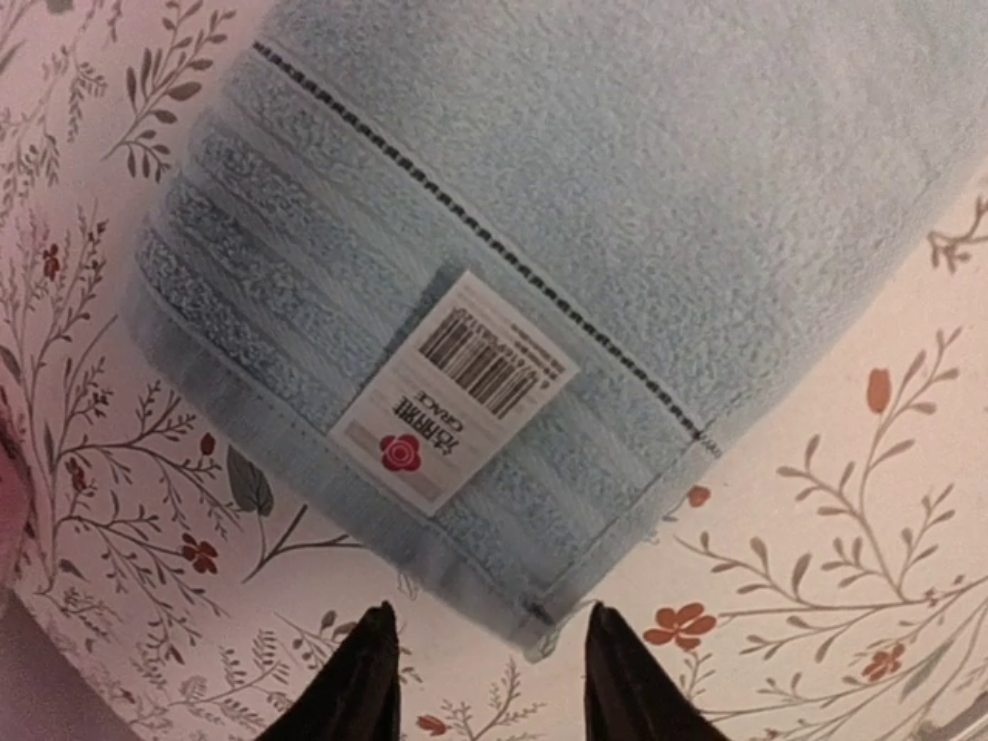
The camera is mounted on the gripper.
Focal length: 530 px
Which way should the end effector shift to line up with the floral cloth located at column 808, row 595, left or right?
right
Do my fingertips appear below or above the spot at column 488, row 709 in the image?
above
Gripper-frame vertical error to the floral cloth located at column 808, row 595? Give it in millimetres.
down: 21 mm
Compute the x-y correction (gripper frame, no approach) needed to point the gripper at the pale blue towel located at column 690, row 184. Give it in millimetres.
right: 43 mm, then up: 77 mm
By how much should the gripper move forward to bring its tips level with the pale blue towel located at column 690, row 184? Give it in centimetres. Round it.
roughly 5 cm
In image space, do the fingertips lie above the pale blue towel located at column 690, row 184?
no
